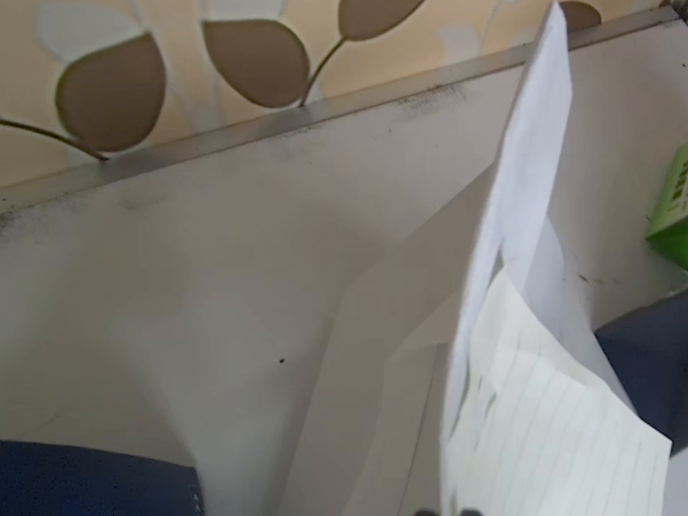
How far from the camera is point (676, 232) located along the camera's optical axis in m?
0.360

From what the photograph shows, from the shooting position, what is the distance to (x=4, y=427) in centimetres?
32.9

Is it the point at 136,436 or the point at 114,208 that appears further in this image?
the point at 114,208

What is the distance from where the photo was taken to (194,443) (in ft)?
1.055

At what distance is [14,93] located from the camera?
1.179ft

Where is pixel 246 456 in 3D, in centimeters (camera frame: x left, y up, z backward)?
(5.5, -11.5, -31.8)

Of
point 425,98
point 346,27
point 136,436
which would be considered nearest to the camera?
point 136,436

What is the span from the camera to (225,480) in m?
0.313

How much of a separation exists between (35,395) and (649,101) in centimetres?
56.4

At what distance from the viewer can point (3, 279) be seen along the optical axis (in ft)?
1.214

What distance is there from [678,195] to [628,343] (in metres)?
0.141

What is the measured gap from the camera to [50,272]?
0.372m

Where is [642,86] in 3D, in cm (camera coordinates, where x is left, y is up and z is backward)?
(-31.9, 17.3, -46.7)

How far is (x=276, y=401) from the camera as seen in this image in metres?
0.332

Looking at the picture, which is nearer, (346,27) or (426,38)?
(346,27)

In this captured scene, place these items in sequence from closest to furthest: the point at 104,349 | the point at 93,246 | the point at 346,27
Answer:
the point at 104,349 < the point at 93,246 < the point at 346,27

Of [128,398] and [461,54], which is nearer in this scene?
[128,398]

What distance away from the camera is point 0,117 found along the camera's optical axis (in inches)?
14.55

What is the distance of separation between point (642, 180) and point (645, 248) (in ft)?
0.236

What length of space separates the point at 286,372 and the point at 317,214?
0.118 metres

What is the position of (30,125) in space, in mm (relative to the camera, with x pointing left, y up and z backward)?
(203, 84, -381)

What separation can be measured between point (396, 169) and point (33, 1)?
0.244m

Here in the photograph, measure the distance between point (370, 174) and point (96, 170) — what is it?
207mm
